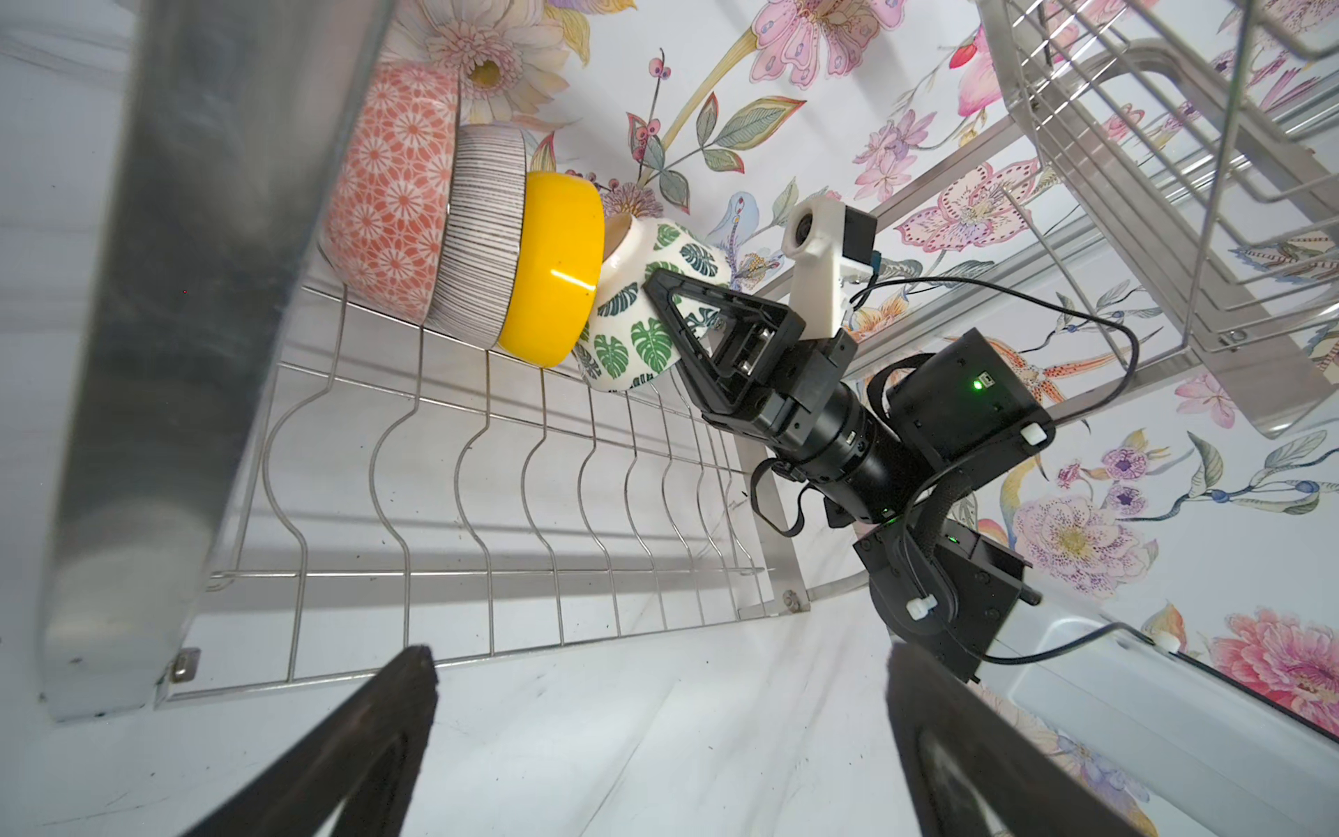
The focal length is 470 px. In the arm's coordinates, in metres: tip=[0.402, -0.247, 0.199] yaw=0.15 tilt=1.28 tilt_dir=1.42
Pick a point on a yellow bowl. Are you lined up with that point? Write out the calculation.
Yellow bowl: pixel (554, 275)
Going straight down, the gripper lands at: (354, 748)
Offset right in the image ≈ -0.012 m, ignoring height (the point only appears right of the landing spot because of the viewpoint)
Offset up in the image ≈ 0.182 m
Image right, in the arm's axes = (cos(yaw), sin(yaw)) = (cos(0.15), sin(0.15)) = (0.989, 0.149)
Image up, in the arm's axes = (-sin(yaw), cos(yaw)) = (-0.149, 0.989)
Move = offset right · image right + offset up · image up = -0.012 · (0.989, 0.149) + 0.182 · (-0.149, 0.989) = (-0.039, 0.178) m
Goal = tip + move = (0.402, -0.247) + (-0.039, 0.178) = (0.363, -0.069) m
Distance to move = √((-0.039)² + 0.178²) = 0.182 m
Lined up (within 0.02 m)? 0.182 ≥ 0.02, so no
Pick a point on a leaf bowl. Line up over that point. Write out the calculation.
Leaf bowl: pixel (638, 341)
Going straight down, the gripper lands at: (354, 748)
Offset right in the image ≈ 0.041 m
Offset up in the image ≈ 0.169 m
Image right, in the arm's axes = (cos(yaw), sin(yaw)) = (cos(0.15), sin(0.15)) = (0.989, 0.149)
Image up, in the arm's axes = (-sin(yaw), cos(yaw)) = (-0.149, 0.989)
Move = offset right · image right + offset up · image up = 0.041 · (0.989, 0.149) + 0.169 · (-0.149, 0.989) = (0.015, 0.173) m
Goal = tip + move = (0.402, -0.247) + (0.015, 0.173) = (0.417, -0.074) m
Distance to move = √(0.015² + 0.173²) = 0.174 m
Lined up already (within 0.02 m)? 0.174 ≥ 0.02, so no
